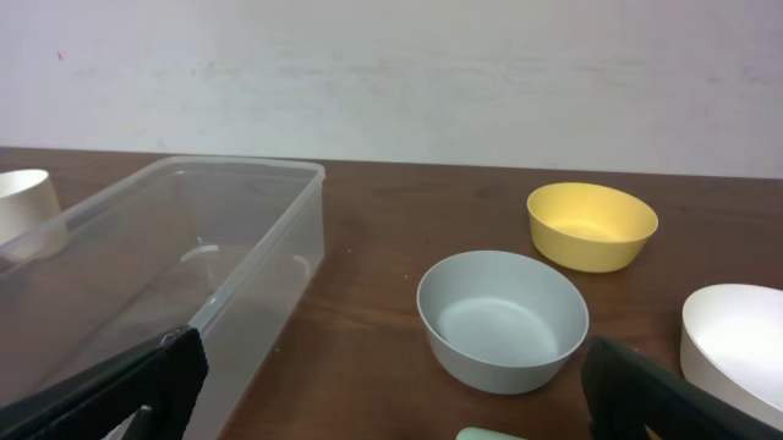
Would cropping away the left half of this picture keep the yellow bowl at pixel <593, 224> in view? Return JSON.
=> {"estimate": "yes"}
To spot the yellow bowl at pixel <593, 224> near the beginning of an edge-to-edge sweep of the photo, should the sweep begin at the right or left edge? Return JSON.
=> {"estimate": "right"}
